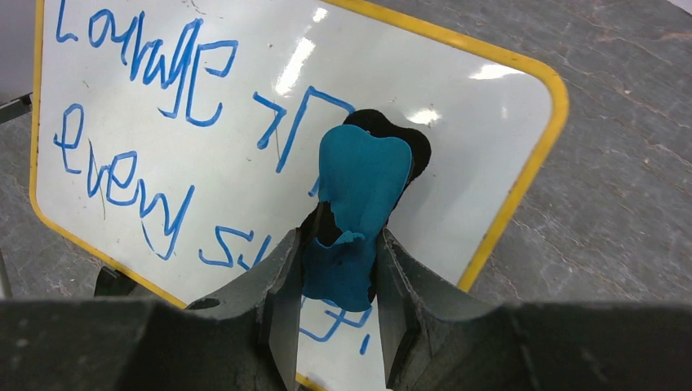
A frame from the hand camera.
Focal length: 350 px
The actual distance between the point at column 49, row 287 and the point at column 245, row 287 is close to 26.6 cm.
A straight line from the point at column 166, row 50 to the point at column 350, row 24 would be 10.6 cm long.
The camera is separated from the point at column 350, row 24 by 15.7 cm.
